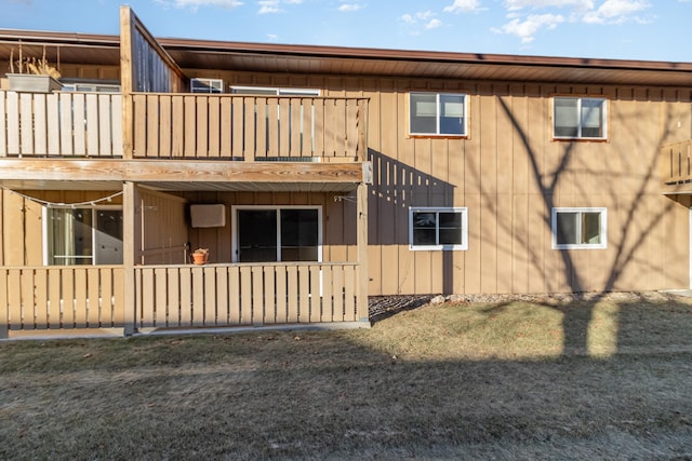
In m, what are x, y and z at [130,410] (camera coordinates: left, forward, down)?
(1.95, 3.65, 1.64)

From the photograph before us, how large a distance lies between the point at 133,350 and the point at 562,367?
5.44 metres

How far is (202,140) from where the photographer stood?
20.5ft

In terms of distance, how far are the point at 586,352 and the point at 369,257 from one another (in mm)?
4502

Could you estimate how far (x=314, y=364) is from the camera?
16.0ft

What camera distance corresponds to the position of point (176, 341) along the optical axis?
585cm

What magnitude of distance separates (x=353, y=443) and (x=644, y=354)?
169 inches

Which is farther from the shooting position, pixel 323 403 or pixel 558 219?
pixel 558 219

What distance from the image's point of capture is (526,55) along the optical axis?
8242mm

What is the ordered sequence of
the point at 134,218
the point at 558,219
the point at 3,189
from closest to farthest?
the point at 134,218 < the point at 3,189 < the point at 558,219

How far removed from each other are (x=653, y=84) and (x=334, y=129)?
320 inches

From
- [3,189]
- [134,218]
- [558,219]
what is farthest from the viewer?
[558,219]

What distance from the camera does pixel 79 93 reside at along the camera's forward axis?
5.98 metres

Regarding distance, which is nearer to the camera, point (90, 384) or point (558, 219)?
point (90, 384)

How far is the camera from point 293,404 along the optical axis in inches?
149

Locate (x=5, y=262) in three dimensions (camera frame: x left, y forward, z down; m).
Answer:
(6.45, 7.64, 0.62)

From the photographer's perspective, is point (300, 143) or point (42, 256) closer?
point (300, 143)

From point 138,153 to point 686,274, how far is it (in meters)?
12.0

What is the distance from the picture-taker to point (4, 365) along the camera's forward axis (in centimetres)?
486

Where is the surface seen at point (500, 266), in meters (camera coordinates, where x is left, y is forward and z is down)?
(-3.51, 9.18, 0.81)

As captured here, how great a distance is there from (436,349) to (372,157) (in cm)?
459

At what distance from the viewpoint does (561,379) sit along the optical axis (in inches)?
171

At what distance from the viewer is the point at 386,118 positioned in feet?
28.7
